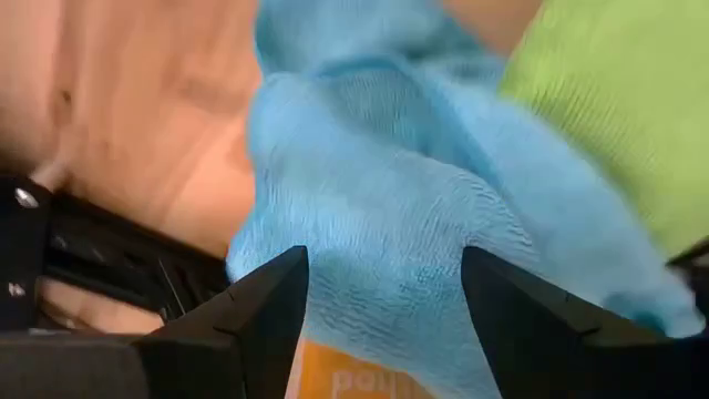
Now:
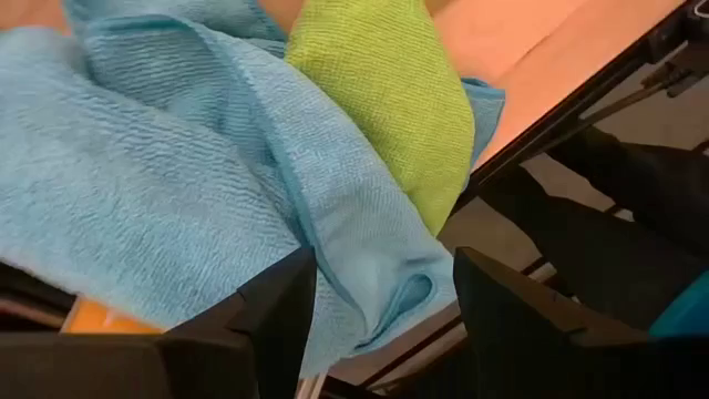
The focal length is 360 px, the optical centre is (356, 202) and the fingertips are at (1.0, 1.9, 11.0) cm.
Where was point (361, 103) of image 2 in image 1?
[608, 141]
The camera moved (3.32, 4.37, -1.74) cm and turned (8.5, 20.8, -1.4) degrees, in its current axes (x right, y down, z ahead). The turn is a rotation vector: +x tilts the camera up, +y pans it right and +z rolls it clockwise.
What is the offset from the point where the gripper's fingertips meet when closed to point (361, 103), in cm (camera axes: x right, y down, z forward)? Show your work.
Match in image 1: (608, 141)
Lens distortion: small
Corrected for the turn = (608, 141) rotated by (-8.5, -20.8, 1.4) degrees = (446, 204)
Disparity in y = 204 − 103 = 101 px
Pixels from centre = 204 − 202 = 2 px
Depth = (focal length × move down − pixels from centre × move ahead) ÷ disparity = (360 × 4.37 − 2 × (-1.74)) ÷ 101 = (1573.2 − (-3.48)) ÷ 101 = 1576.68 ÷ 101 = 15.6 cm
Right of the camera = (x − centre x) × depth ÷ focal length = (361 − 356) × 15.6 ÷ 360 = 0.2 cm
Down from the camera = (y − centre y) × depth ÷ focal length = (103 − 202) × 15.6 ÷ 360 = -4.3 cm
Offset = (right, down, depth) − fingertips = (0.2, -4.3, 15.6) − (1.0, 1.9, 11.0) = (-0.8, -6.2, 4.6) cm
Between the fingers? no
